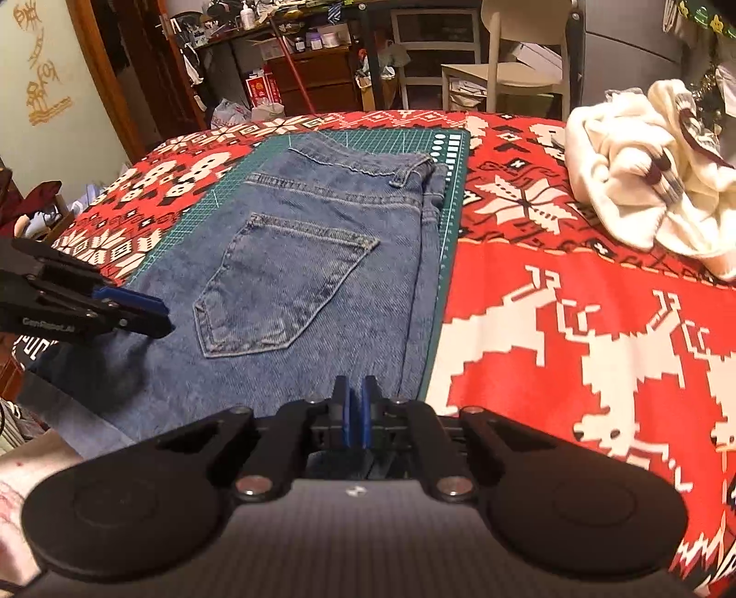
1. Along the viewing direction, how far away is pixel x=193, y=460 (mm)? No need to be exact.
60
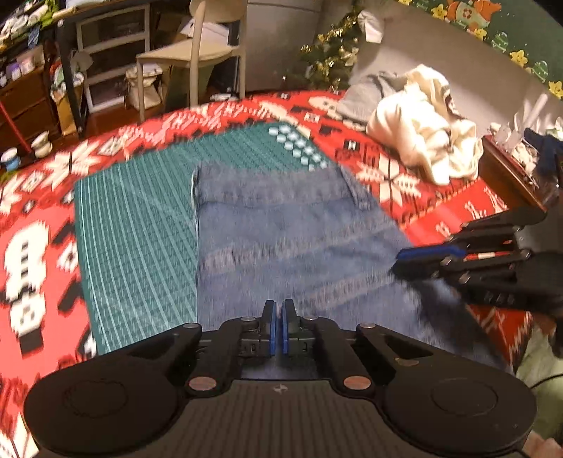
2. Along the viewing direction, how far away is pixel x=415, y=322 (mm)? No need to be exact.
187
